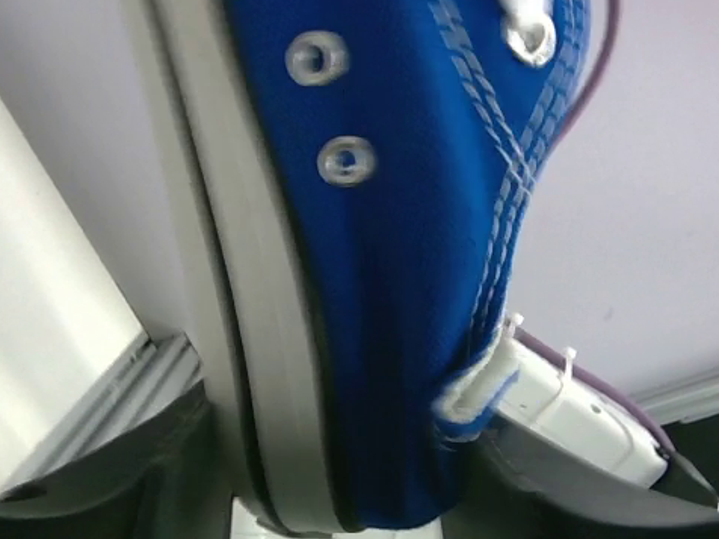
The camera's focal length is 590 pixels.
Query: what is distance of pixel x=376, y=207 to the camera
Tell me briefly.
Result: It's 9.0 centimetres away.
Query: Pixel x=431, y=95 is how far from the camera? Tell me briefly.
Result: The camera is 8.5 centimetres from pixel x=431, y=95.
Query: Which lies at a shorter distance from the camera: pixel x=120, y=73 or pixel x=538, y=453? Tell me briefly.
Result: Pixel x=538, y=453 is nearer.
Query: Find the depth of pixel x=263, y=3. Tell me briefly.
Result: 7.9 centimetres from the camera.
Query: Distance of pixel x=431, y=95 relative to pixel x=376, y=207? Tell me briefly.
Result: Roughly 1.7 centimetres in a straight line.
